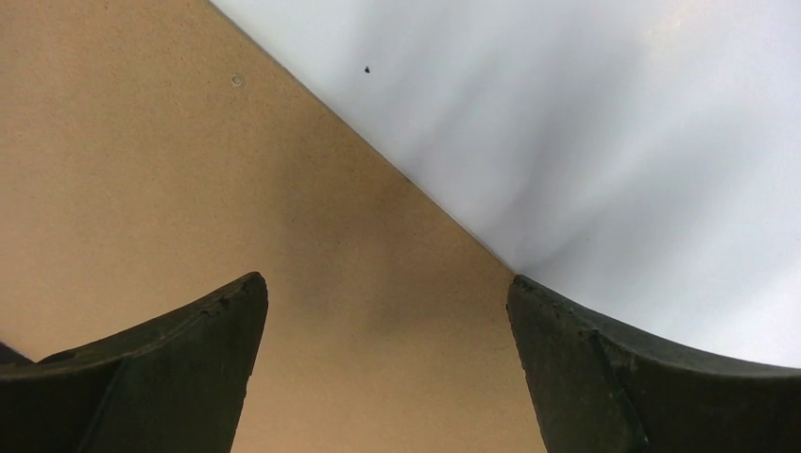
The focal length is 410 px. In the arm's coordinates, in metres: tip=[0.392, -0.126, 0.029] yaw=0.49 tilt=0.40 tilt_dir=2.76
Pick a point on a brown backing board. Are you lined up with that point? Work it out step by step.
Brown backing board: pixel (187, 179)
Where the gripper would land: (393, 263)
Gap right in the picture ≈ -0.086 m
Gap up in the picture ≈ 0.024 m
Picture right, in the arm's axes = (cos(yaw), sin(yaw)) = (cos(0.49), sin(0.49)) = (0.882, 0.471)
Picture up, in the arm's axes = (-sin(yaw), cos(yaw)) = (-0.471, 0.882)
Move = gap right × picture right + gap up × picture up = -0.086 × (0.882, 0.471) + 0.024 × (-0.471, 0.882) = (-0.087, -0.019) m
Goal = tip + move = (0.392, -0.126) + (-0.087, -0.019) = (0.305, -0.145) m
Length of the move = √((-0.087)² + (-0.019)²) = 0.089 m
Lined up (within 0.02 m)? 0.089 ≥ 0.02, so no
